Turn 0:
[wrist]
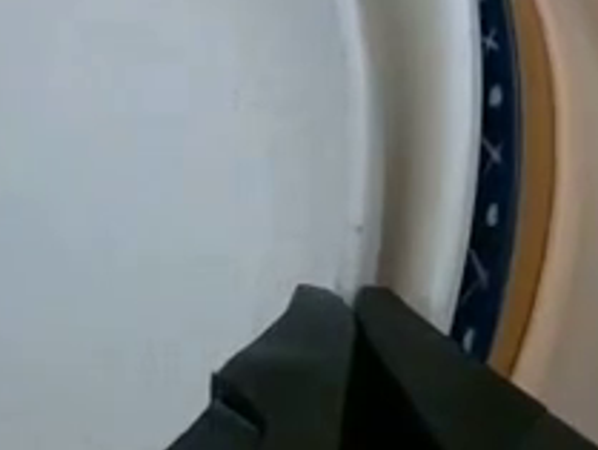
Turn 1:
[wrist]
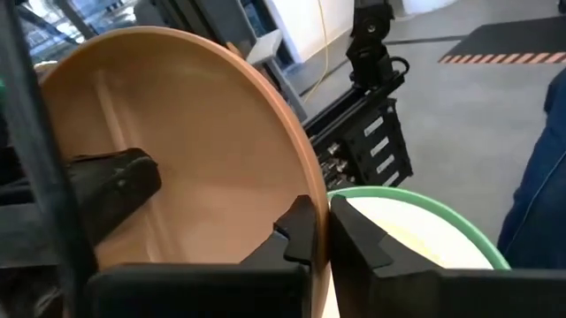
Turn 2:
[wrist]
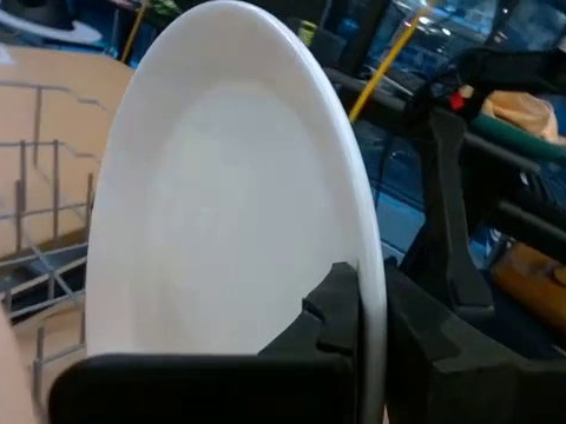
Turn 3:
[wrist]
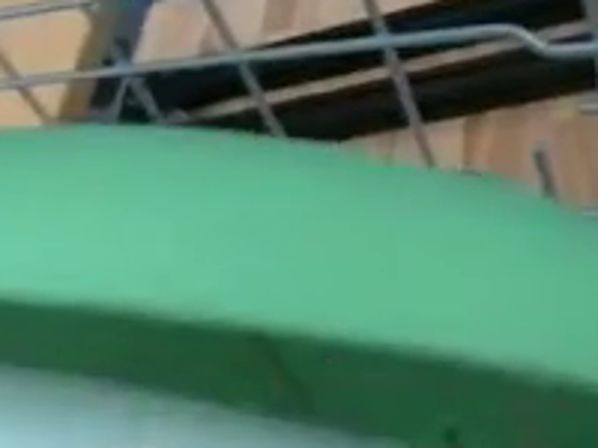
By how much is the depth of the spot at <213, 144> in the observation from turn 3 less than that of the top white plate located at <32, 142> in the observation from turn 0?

48 millimetres

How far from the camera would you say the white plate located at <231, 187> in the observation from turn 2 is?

166 millimetres

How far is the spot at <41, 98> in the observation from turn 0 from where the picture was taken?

176 millimetres

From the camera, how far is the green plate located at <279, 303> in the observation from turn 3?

109 millimetres

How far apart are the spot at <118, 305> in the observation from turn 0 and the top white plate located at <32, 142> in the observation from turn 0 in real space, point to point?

42 millimetres

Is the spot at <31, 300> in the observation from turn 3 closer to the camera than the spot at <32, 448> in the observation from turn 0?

yes

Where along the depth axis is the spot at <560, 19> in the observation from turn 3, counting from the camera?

520 millimetres

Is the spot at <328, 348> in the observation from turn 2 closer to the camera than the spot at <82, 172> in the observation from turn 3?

yes

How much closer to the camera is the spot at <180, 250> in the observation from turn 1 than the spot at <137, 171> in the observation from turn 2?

62 millimetres

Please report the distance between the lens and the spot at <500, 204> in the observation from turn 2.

662 millimetres

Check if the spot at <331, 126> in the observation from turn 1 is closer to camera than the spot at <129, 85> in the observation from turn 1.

no

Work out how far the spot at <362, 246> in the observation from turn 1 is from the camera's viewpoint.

67 millimetres

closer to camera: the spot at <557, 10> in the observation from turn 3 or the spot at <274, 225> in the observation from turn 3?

the spot at <274, 225> in the observation from turn 3

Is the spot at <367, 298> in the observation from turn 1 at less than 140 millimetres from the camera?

yes

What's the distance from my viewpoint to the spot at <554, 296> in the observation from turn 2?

995 millimetres

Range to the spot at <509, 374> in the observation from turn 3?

112 millimetres

